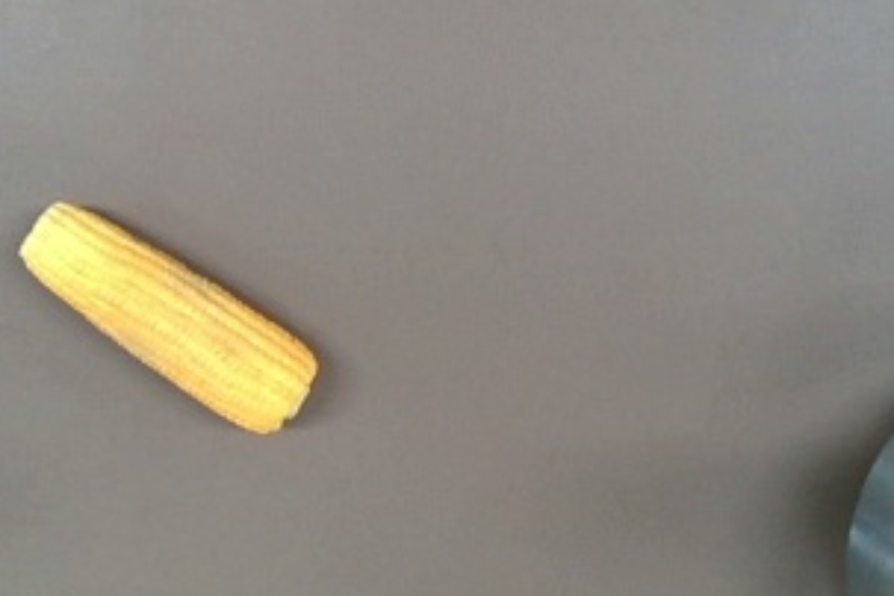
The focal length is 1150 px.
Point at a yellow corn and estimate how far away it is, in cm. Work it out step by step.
Pixel: (143, 299)
Opposite edges: (34, 229), (301, 403)
Span in the image = sqrt((301 - 34)^2 + (403 - 229)^2) = 319 px
True span ≈ 15.3 cm
Distance from the camera = focal length * true span / span in the image = 1150 * 15.3 / 319 = 55.2 cm
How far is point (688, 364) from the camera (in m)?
0.58
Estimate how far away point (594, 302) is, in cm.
57.9
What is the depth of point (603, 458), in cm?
58.9
